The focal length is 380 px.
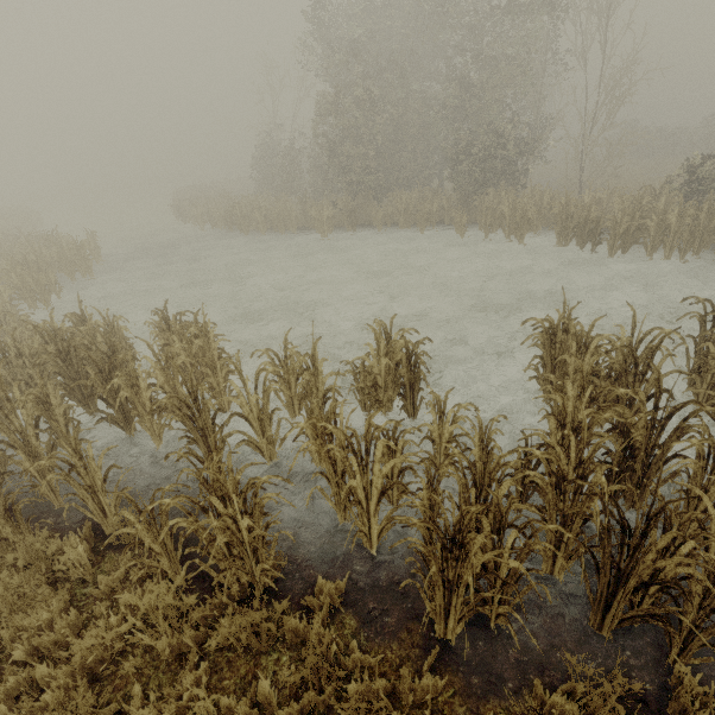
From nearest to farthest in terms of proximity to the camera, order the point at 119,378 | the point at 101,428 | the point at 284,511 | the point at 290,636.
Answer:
1. the point at 290,636
2. the point at 284,511
3. the point at 119,378
4. the point at 101,428

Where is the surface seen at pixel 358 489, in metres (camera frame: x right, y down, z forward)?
(0.01, 1.40, 4.00)

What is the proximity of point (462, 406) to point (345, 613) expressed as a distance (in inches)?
107

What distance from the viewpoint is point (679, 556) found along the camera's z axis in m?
2.99

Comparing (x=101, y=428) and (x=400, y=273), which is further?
(x=400, y=273)

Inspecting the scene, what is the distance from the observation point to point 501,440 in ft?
20.0

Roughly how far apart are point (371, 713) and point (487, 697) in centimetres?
101

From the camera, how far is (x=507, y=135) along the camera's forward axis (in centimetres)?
1881

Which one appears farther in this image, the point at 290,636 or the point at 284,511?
the point at 284,511

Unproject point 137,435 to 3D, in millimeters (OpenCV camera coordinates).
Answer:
(-4115, 1450, 7099)

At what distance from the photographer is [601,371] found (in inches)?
220

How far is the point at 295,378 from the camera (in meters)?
6.65

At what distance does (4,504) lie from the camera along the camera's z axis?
14.3ft

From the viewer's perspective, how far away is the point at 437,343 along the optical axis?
30.1ft

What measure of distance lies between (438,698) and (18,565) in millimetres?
4894

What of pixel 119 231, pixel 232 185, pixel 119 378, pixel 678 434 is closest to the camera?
pixel 678 434

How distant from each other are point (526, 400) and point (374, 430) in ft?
13.6

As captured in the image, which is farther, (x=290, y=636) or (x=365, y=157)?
(x=365, y=157)

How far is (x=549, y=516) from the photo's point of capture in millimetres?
3752

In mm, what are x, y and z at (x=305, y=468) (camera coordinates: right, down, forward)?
(-808, 1737, 5935)

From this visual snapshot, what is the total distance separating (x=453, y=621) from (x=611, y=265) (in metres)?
13.0

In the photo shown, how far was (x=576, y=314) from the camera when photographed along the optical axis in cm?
979
